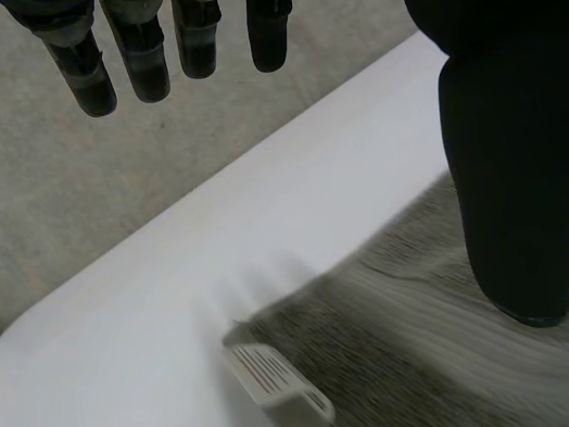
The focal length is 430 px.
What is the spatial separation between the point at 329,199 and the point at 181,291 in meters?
0.161

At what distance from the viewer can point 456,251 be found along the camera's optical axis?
25.2cm

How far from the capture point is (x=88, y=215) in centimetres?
59.1

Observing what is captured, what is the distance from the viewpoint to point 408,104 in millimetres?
477

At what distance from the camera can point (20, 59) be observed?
0.517 meters

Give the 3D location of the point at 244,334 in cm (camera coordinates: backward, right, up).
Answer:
(-29.5, -2.8, -8.4)

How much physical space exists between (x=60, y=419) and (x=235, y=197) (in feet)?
0.958

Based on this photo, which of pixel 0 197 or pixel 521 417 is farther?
pixel 0 197

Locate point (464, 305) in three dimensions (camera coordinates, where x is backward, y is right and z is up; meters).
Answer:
(-0.217, 0.092, -0.048)

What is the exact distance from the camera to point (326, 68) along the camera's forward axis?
0.671 m

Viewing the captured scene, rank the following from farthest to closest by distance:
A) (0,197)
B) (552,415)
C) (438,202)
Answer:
1. (0,197)
2. (438,202)
3. (552,415)

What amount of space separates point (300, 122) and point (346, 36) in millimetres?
160

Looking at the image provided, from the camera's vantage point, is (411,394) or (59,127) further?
(59,127)

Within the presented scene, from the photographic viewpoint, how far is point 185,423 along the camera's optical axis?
0.832ft

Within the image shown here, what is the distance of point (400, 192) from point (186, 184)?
37.7 centimetres

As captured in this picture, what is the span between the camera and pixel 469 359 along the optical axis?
0.632 ft

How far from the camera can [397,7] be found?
68.9cm
